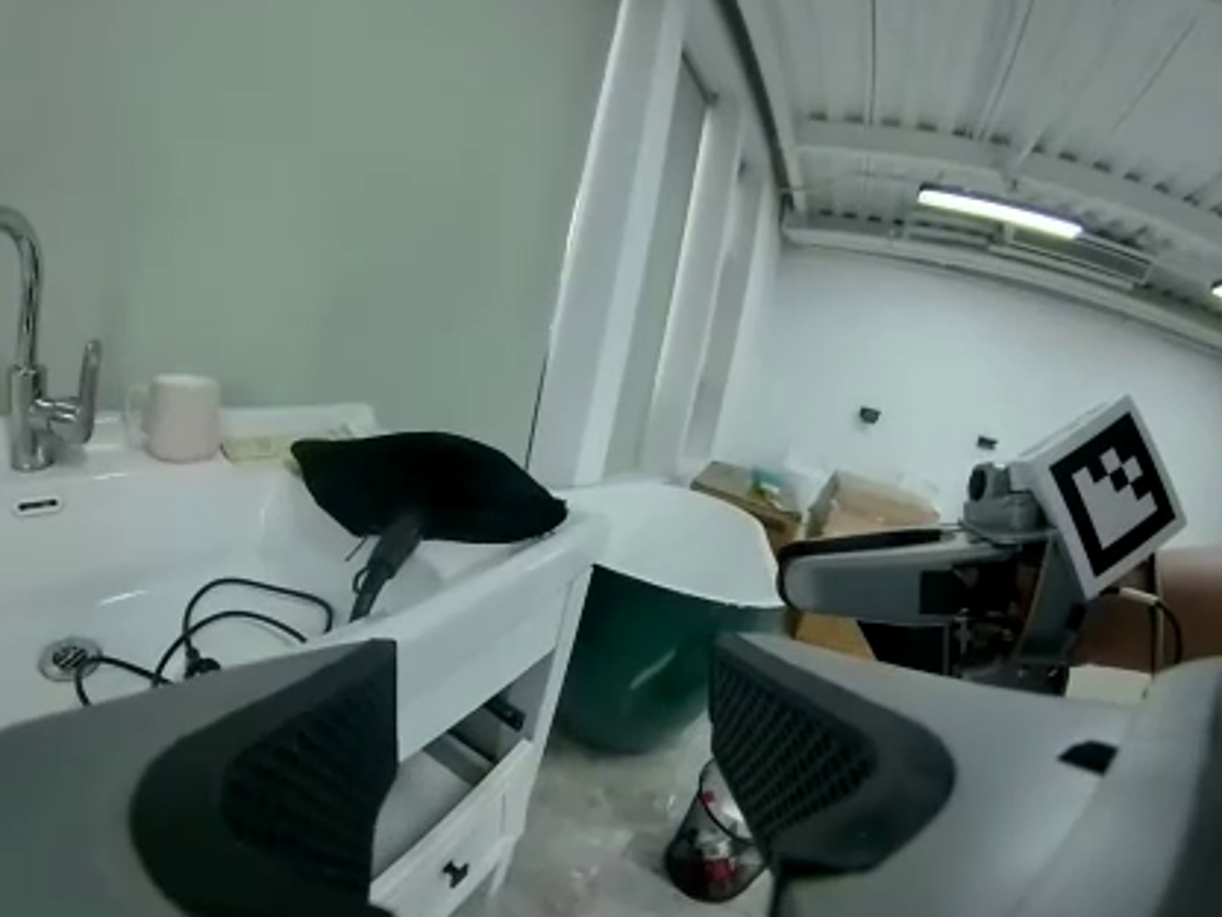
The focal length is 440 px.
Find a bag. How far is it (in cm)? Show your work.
Pixel: (430, 477)
Endpoints: (306, 487), (547, 487)
Size in the image = 547 − 306 = 241 px
Actual size ≈ 27.7 cm
Depth = focal length × actual size ÷ size in the image = 440 × 27.7 ÷ 241 = 50.6 cm
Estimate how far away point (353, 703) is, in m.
0.06
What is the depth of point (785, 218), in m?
3.69
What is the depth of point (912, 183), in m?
2.63
